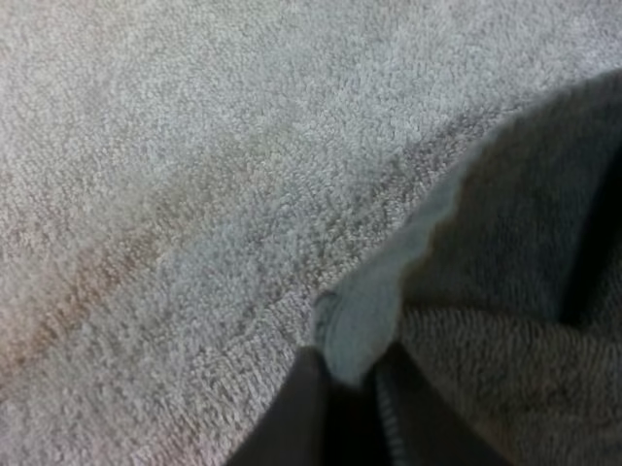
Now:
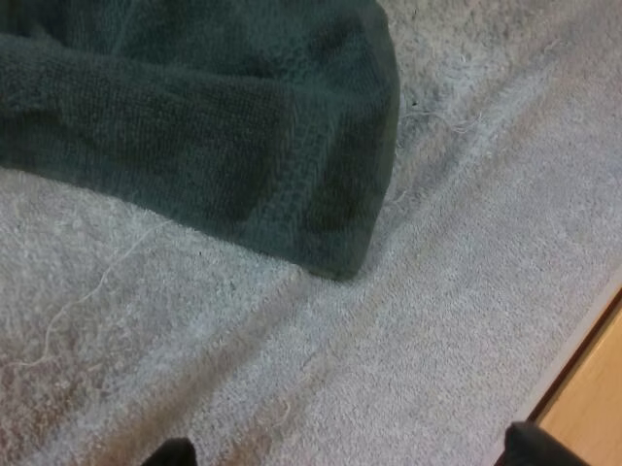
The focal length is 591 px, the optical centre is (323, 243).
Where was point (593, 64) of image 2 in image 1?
out of view
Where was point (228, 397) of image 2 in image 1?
out of view
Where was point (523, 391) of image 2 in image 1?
out of view
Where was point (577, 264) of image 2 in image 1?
out of view
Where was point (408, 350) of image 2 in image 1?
out of view
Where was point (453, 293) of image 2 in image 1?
out of view
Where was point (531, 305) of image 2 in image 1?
out of view
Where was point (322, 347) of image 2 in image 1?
out of view
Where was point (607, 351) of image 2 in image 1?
out of view
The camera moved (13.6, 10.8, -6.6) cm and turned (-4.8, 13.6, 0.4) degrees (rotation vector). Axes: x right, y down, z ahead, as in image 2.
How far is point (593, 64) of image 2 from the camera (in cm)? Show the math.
Match in image 1: out of view, so can't triangulate
Estimated depth ≈ 37.0 cm
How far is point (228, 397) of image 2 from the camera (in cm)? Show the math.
Match in image 1: out of view, so can't triangulate
Estimated depth ≈ 27.4 cm
